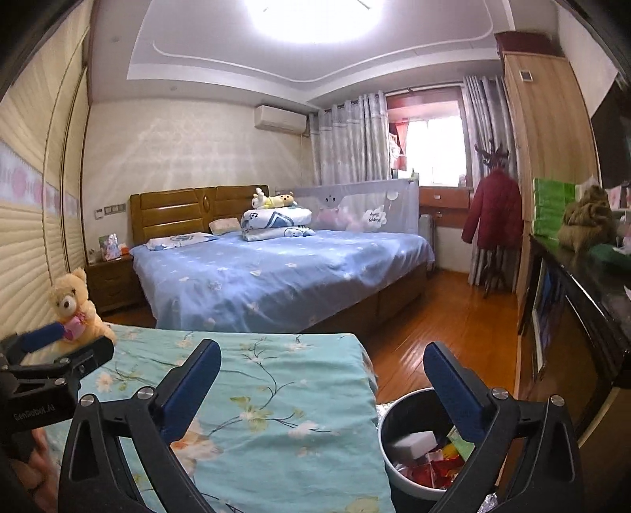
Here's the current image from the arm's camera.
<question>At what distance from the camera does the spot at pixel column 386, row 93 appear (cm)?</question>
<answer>239.7 cm</answer>
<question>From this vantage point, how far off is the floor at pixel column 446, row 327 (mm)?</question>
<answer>1359 mm</answer>
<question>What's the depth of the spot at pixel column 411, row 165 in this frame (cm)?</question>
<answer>285.8 cm</answer>
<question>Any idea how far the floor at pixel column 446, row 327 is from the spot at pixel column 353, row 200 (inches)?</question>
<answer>54.4 in</answer>
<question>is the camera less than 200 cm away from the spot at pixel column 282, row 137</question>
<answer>nope</answer>
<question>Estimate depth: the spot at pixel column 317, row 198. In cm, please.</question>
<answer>252.4 cm</answer>
